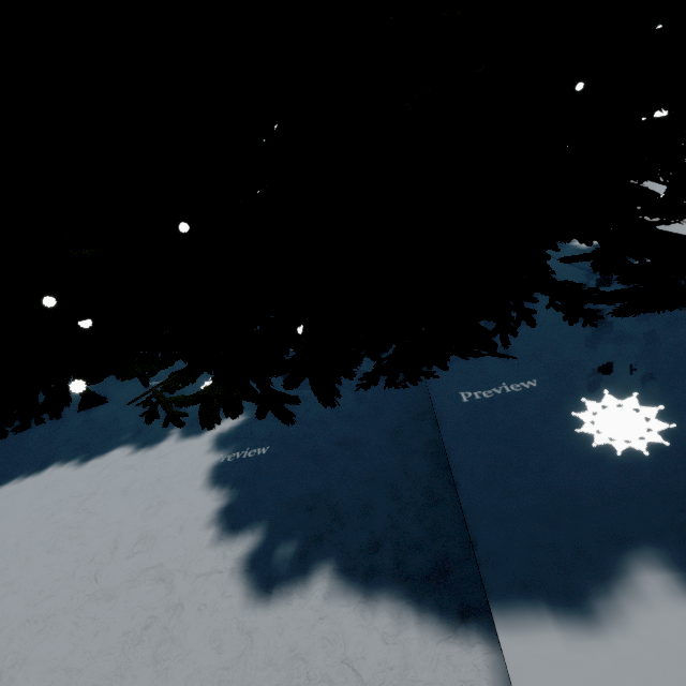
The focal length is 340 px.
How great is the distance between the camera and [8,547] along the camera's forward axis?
3.27 m

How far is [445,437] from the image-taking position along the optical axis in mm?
2650

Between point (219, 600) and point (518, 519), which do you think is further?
point (219, 600)

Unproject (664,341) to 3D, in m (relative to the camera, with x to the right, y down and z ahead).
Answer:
(2.72, -0.01, 2.91)

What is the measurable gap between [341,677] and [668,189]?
3252mm

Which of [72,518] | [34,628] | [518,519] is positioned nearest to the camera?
[518,519]

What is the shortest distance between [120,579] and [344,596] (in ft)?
5.82

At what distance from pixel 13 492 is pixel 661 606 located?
20.0 ft

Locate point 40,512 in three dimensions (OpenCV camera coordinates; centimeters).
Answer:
(-320, 180, 362)

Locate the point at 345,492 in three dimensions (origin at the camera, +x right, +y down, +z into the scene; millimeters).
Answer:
(21, 1151, 2641)

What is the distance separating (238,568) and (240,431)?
1.72m

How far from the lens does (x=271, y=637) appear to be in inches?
74.2

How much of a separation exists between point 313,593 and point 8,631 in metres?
2.28

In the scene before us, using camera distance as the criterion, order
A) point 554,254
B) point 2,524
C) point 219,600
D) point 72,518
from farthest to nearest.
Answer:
1. point 554,254
2. point 2,524
3. point 72,518
4. point 219,600

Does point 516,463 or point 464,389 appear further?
point 464,389

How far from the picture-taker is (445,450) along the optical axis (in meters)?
2.65

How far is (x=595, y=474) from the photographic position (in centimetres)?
202

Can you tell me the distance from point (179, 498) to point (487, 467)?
8.81 feet

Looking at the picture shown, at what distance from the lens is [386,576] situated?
1998 millimetres

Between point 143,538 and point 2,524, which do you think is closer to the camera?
point 143,538

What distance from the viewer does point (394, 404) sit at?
3498 mm

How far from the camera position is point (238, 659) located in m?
1.83

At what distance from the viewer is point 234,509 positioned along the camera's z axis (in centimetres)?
284
